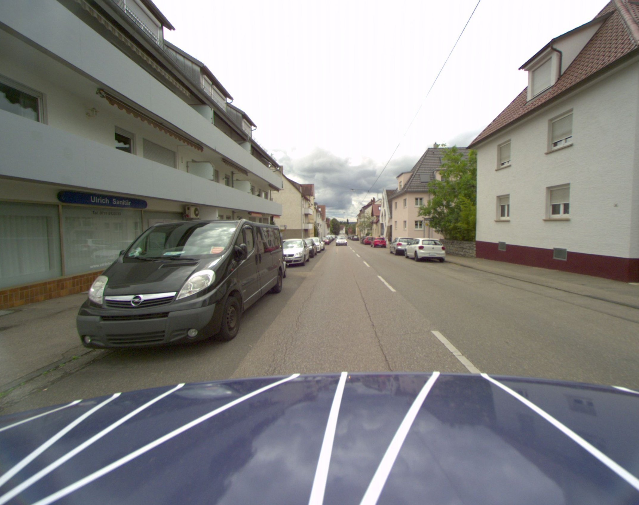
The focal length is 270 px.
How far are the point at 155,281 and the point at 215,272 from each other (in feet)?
2.42

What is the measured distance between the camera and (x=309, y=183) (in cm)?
6068

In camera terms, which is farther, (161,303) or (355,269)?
(355,269)

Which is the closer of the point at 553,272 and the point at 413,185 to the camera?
the point at 553,272

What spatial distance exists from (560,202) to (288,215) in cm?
3746

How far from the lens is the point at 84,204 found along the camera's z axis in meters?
8.34

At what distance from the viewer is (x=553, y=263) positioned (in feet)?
34.8

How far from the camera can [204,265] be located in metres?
4.46

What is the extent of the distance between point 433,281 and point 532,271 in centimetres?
574

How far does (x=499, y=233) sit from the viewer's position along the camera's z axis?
14.3 meters

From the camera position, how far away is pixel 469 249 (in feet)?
59.2

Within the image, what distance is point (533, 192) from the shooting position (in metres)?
11.5

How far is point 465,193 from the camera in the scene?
18181 mm

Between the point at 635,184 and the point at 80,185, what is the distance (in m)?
15.1

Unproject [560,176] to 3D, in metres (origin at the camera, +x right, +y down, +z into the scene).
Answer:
(9.79, -3.08, 9.99)

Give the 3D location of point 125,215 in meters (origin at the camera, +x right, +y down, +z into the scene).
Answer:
(-6.66, -1.30, 10.09)

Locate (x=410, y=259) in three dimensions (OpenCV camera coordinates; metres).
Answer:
(6.41, 0.48, 18.48)

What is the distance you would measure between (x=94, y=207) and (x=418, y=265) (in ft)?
45.0

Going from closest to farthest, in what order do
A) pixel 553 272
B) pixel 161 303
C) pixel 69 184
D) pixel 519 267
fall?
pixel 161 303 → pixel 69 184 → pixel 553 272 → pixel 519 267

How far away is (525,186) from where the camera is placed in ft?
39.5

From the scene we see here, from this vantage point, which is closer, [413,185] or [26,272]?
[26,272]

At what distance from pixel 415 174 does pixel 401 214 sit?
19.4 ft

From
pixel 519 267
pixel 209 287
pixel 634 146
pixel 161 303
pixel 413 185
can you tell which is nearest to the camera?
pixel 161 303
